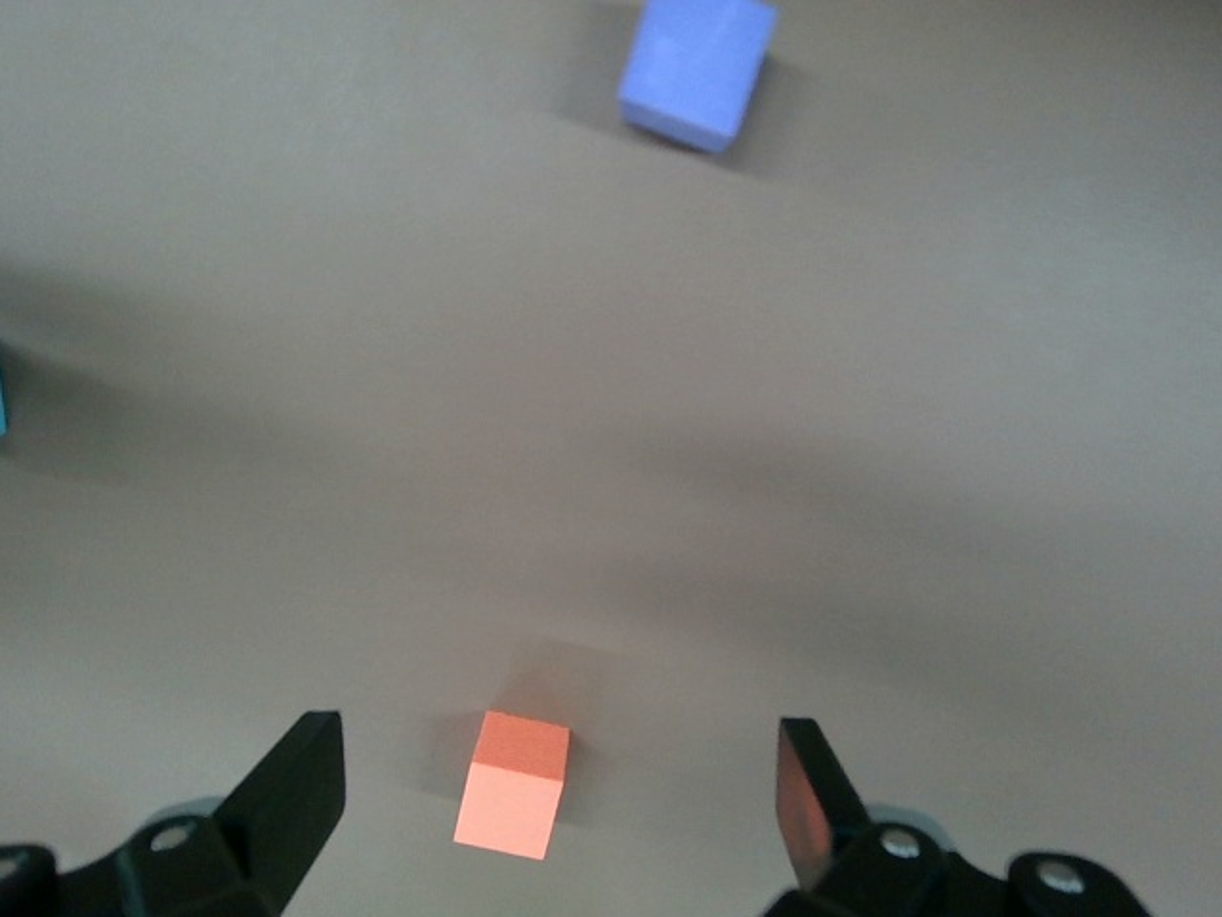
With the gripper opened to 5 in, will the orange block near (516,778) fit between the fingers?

yes

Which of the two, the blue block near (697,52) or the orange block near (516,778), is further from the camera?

The orange block is further.

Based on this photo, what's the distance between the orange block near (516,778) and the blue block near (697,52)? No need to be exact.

Estimated: 43 cm.

